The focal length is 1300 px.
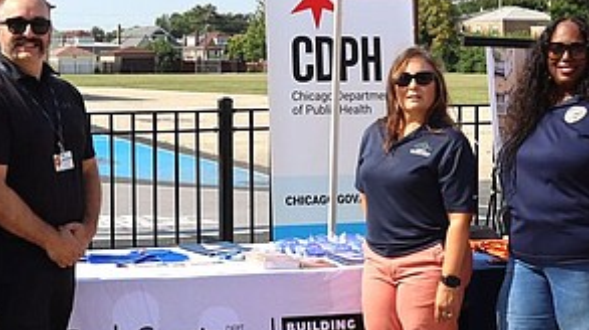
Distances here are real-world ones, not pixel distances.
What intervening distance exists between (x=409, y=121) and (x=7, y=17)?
1.44 m

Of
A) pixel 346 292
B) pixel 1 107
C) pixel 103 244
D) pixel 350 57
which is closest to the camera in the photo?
pixel 1 107

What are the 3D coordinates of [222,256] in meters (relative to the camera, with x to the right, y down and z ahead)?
(-0.29, 0.37, 5.30)

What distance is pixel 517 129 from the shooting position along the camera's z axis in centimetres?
451

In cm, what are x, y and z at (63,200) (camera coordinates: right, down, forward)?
(-72, 11, 407)

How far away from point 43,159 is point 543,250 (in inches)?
66.1

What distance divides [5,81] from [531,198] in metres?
1.78

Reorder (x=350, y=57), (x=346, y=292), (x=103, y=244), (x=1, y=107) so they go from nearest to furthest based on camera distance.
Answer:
1. (x=1, y=107)
2. (x=346, y=292)
3. (x=350, y=57)
4. (x=103, y=244)

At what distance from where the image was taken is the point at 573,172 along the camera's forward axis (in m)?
4.30

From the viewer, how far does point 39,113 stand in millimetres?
4018

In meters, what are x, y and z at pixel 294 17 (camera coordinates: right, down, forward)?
(0.00, -0.89, 7.80)

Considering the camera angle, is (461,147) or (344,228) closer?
(461,147)

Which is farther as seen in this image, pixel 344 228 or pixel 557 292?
pixel 344 228

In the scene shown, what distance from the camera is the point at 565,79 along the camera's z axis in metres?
4.42

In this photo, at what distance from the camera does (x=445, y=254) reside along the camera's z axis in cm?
443

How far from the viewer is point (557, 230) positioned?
4.33 meters

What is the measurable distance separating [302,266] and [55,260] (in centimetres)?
124

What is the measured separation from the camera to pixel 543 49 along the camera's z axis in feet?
14.6

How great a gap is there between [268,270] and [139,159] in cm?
1564

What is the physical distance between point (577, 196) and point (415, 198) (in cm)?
56

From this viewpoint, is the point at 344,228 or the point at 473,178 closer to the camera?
the point at 473,178

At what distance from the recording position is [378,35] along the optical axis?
312 inches

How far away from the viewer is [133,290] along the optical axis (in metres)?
4.79
